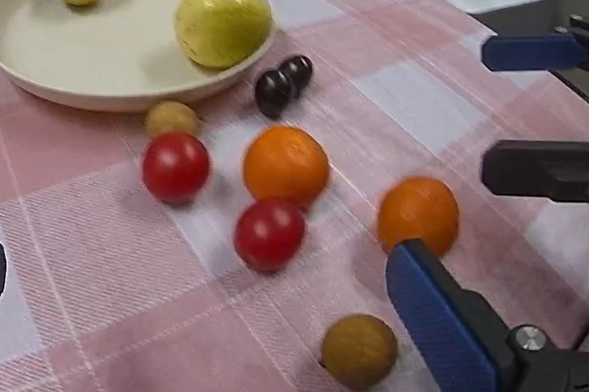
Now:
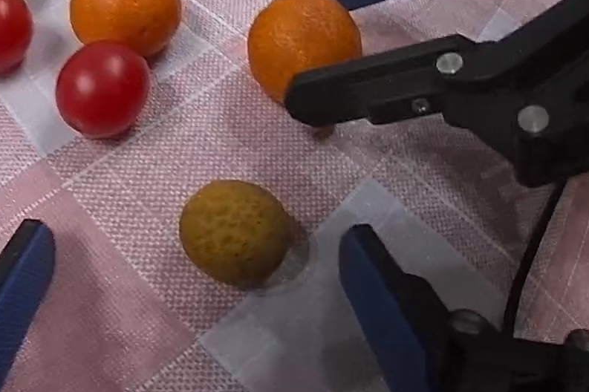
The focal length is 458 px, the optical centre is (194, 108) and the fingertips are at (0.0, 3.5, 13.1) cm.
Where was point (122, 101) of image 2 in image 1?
[285, 246]
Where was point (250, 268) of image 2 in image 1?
[370, 375]
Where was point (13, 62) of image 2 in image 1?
[190, 197]
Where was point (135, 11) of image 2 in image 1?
[300, 177]
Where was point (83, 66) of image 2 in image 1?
[259, 216]
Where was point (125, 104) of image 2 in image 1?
[287, 249]
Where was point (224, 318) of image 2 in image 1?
out of view
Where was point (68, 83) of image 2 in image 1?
[247, 228]
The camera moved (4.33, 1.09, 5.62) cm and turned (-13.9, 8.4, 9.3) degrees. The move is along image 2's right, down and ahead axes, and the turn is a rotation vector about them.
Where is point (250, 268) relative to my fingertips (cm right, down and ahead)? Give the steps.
Same point in image 1: (370, 375)
Lens distortion: too large to triangulate
Depth by eye: about 12.3 cm
Right of the camera: about 1.6 cm
Down from the camera: about 4.5 cm
Offset = (right, down, depth) - fingertips = (1.6, 4.5, 12.3) - (0.0, 3.5, 13.1) = (1.6, 1.0, -0.8) cm
Is that point where the fingertips would close? yes
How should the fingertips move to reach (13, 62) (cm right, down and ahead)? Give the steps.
Same point in image 1: (190, 197)
Lens distortion: too large to triangulate
Depth by eye: about 18.3 cm
Right of the camera: about -7.7 cm
Down from the camera: about -1.9 cm
Offset = (right, down, depth) - fingertips = (-7.7, -1.9, 18.3) - (0.0, 3.5, 13.1) = (-7.7, -5.4, 5.2) cm
Is that point where the fingertips would close? no
